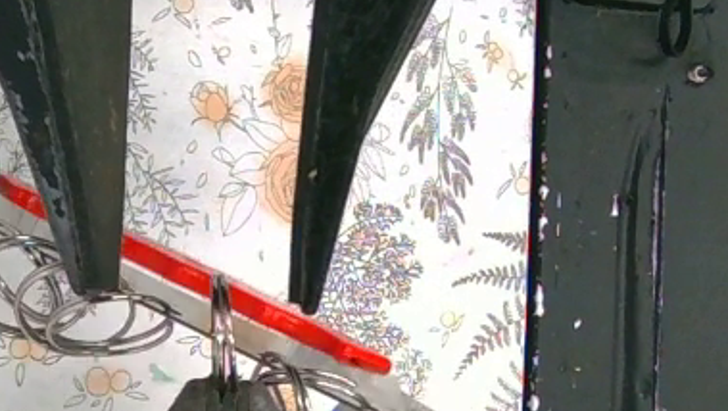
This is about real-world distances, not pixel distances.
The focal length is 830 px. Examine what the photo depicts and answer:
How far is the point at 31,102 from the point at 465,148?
12.02 inches

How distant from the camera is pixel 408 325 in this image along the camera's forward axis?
384 mm

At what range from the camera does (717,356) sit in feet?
1.380

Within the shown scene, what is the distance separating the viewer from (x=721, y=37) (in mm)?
443

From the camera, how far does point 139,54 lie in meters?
0.367

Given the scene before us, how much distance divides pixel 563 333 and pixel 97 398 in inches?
8.61

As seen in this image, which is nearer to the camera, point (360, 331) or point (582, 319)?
point (360, 331)

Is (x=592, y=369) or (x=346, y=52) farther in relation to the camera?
(x=592, y=369)

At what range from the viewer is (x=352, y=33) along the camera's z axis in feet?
0.353

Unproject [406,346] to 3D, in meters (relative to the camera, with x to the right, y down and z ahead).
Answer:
(0.018, 0.065, 0.382)

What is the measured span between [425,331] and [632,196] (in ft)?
0.400

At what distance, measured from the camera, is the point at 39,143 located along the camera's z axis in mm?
116

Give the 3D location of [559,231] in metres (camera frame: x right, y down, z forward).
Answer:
(0.091, 0.013, 0.409)

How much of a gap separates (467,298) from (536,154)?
0.078m

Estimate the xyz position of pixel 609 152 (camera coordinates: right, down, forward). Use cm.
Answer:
(11.5, -2.4, 42.0)

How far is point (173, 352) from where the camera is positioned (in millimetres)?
354

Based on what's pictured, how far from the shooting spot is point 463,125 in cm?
40.4

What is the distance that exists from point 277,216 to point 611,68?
0.178 metres

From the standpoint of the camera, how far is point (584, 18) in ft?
1.398

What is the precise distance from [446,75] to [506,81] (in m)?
0.030

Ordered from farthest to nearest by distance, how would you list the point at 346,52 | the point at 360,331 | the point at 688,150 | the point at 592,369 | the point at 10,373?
the point at 688,150 > the point at 592,369 > the point at 360,331 > the point at 10,373 > the point at 346,52

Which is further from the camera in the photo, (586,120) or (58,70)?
(586,120)

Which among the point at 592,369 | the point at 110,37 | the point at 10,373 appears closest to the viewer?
the point at 110,37
